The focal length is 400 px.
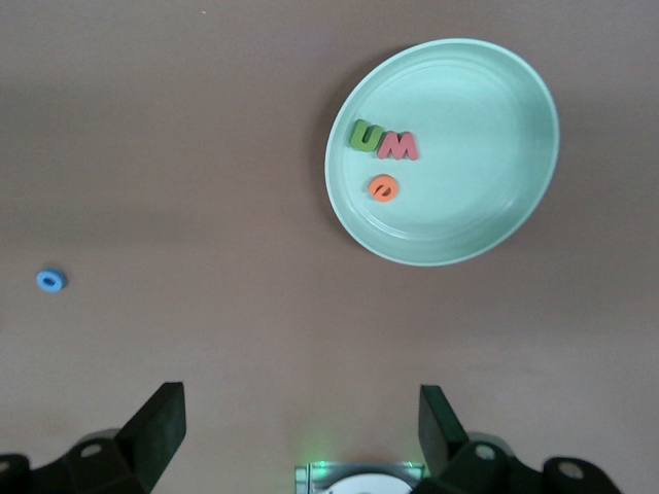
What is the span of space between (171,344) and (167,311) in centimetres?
4.9

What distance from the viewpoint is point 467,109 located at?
337 millimetres

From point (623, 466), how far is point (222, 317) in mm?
640

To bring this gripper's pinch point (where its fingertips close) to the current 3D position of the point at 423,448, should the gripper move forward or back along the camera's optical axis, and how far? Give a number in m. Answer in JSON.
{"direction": "back", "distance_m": 0.024}

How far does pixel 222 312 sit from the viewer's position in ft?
1.455

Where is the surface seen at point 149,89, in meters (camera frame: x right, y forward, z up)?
(-0.151, 0.328, 0.132)

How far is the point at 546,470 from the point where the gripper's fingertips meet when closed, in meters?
0.092

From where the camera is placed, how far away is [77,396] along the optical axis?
50.6 cm

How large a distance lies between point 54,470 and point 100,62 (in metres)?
0.320

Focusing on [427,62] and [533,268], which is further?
[533,268]

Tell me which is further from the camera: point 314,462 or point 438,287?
point 314,462

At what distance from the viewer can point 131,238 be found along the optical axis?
15.57 inches

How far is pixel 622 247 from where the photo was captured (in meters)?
0.413

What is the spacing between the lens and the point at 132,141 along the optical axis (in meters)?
0.348

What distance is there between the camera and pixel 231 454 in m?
0.572

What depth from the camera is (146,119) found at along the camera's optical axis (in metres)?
0.340

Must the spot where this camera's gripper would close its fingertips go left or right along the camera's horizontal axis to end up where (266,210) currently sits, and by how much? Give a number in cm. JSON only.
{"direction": "left", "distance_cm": 5.3}

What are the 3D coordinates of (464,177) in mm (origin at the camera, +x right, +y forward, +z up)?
(123, 368, 66)

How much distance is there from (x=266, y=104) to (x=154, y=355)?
1.068 ft

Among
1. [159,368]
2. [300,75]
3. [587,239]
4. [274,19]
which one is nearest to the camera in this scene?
[274,19]

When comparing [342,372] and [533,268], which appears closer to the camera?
[533,268]

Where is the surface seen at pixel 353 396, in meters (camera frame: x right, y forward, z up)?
(0.028, 0.516, -0.192)

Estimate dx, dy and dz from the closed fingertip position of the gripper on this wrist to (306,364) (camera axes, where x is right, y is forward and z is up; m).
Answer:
(-0.021, 0.322, -0.082)

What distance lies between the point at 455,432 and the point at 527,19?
325mm

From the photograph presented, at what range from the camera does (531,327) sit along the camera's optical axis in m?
0.463

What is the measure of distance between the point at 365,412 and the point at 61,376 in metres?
0.386

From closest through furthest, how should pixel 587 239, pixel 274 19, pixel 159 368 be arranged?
pixel 274 19
pixel 587 239
pixel 159 368
